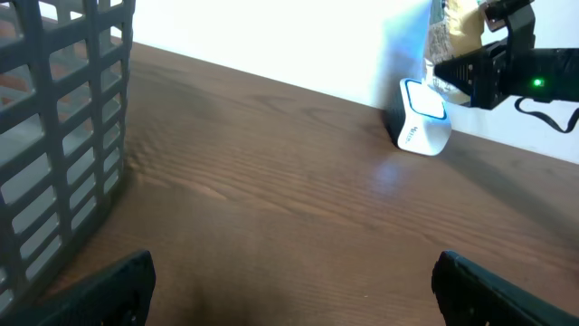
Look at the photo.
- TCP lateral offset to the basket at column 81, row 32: left: 3.8 inches
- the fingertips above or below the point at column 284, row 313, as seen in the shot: above
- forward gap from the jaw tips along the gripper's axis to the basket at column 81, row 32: 3.0 inches
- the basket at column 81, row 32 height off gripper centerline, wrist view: up: 2.7 inches
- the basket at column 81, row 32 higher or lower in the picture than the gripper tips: higher
